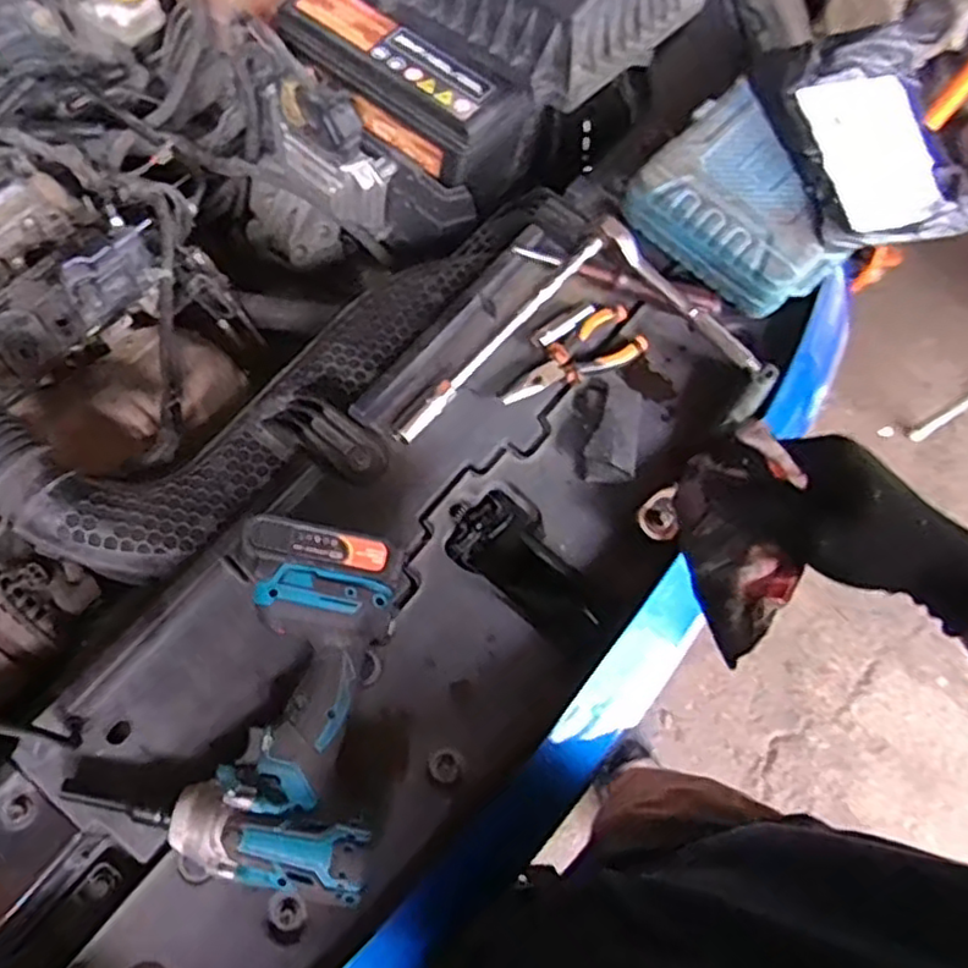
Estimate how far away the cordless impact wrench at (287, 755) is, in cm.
51.9
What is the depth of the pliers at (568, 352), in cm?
66.8
